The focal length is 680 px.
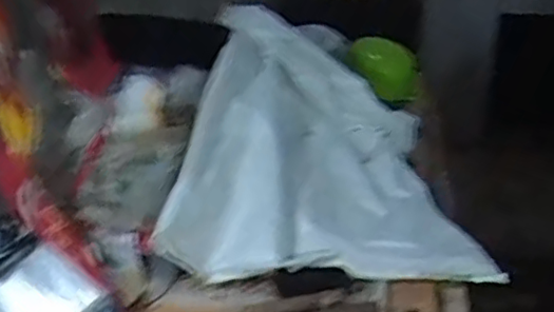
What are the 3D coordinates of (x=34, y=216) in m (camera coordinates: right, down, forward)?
(-0.316, 0.079, 0.903)

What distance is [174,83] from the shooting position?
1.083 m

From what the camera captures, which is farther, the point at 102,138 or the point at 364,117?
the point at 364,117

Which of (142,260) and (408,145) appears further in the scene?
(408,145)

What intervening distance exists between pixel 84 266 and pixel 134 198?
124mm

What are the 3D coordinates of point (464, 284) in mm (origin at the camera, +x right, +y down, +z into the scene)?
(284, 194, 1019)

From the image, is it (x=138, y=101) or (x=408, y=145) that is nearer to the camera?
(x=138, y=101)

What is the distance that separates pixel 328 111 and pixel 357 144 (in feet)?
0.282

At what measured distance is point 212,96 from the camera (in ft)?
3.567

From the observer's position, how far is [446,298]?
39.90 inches

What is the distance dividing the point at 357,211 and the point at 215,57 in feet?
1.196

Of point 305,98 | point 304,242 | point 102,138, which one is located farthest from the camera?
point 305,98

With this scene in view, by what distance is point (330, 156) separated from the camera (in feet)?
4.078

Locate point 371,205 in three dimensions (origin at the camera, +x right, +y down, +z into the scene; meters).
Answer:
(0.172, 0.089, 1.226)

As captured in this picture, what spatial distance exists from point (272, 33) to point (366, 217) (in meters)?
0.370

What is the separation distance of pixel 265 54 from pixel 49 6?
1.340 feet

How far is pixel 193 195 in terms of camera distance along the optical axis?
3.331 ft

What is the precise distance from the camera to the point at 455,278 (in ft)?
3.351

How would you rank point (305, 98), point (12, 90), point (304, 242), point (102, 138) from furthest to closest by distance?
point (305, 98), point (304, 242), point (102, 138), point (12, 90)

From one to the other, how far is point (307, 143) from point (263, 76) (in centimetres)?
14.5

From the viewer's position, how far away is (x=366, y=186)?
124.6cm

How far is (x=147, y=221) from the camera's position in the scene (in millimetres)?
1005

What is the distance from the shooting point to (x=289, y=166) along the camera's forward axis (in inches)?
45.82
